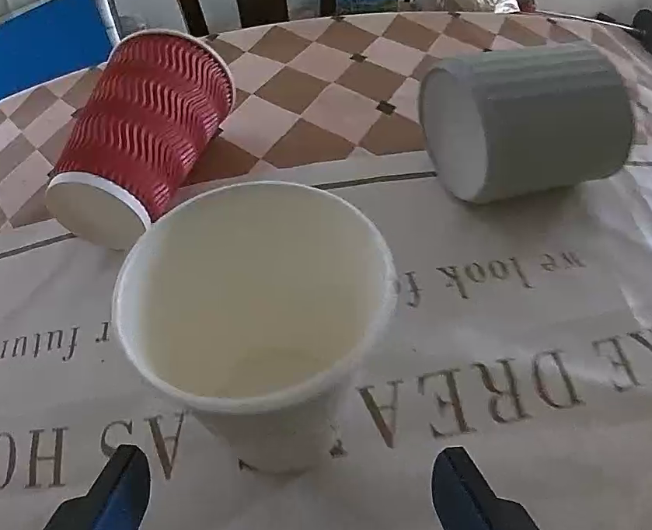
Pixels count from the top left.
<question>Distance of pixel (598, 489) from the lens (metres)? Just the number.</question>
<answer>0.161</answer>
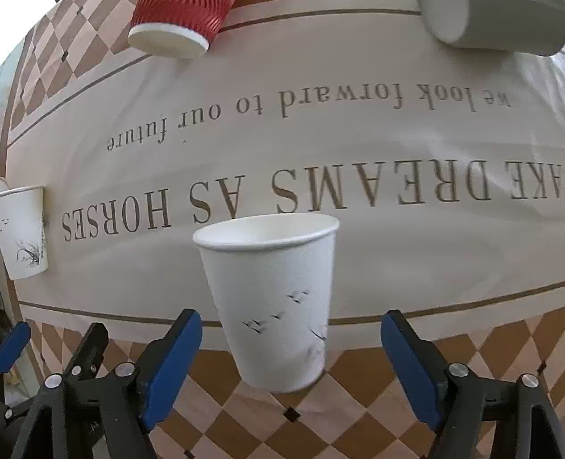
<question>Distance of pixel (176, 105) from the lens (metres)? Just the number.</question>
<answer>0.186</answer>
